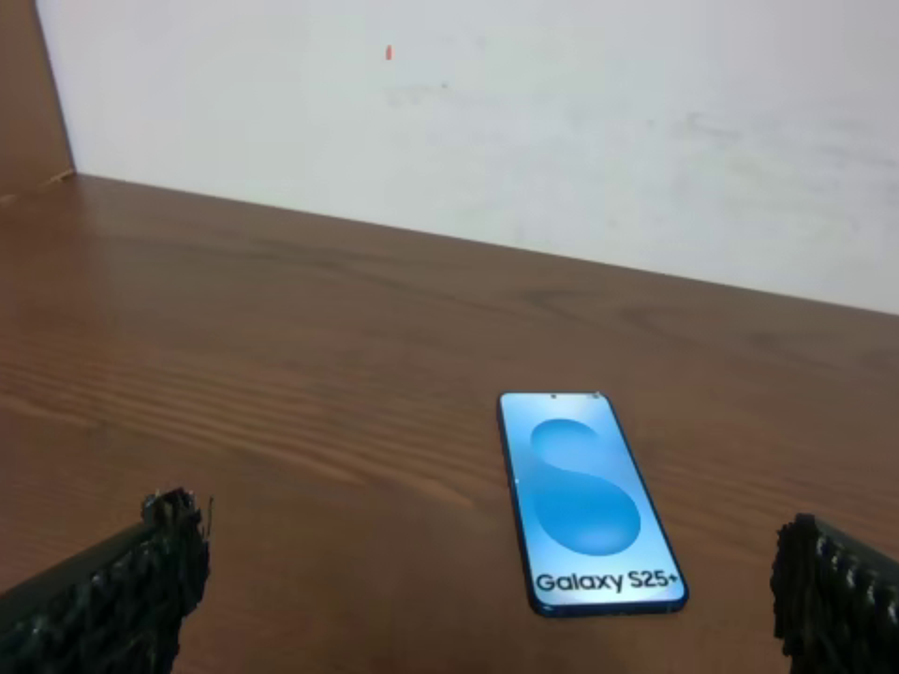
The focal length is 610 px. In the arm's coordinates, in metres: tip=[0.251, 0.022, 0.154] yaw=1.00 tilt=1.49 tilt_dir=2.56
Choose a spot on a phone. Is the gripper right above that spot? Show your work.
Phone: at (583, 500)
Spot straight below the gripper: below the picture
Error right in the picture ≈ 0.069 m
Error up in the picture ≈ 0.168 m
Picture right, in the arm's axes = (cos(yaw), sin(yaw)) = (cos(1.00), sin(1.00)) = (0.540, 0.841)
Picture up, in the arm's axes = (-sin(yaw), cos(yaw)) = (-0.841, 0.540)
Move = error right × picture right + error up × picture up = 0.069 × (0.540, 0.841) + 0.168 × (-0.841, 0.540) = (-0.104, 0.149) m
Goal = tip + move = (0.251, 0.022) + (-0.104, 0.149) = (0.147, 0.171) m
Distance to move = √((-0.104)² + 0.149²) = 0.182 m
Lined up (within 0.02 m)? 0.182 ≥ 0.02, so no
